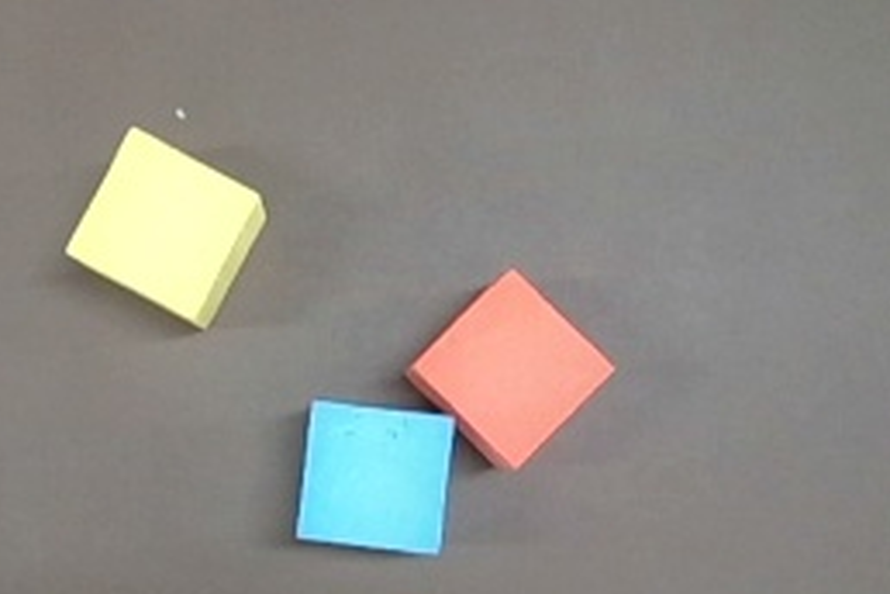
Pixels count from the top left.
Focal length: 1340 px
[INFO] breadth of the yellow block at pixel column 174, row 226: 66 mm.
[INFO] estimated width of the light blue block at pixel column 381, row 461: 59 mm.
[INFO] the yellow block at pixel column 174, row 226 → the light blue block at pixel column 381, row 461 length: 131 mm.
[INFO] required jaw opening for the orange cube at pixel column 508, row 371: 61 mm.
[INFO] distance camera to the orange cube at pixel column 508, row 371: 558 mm.
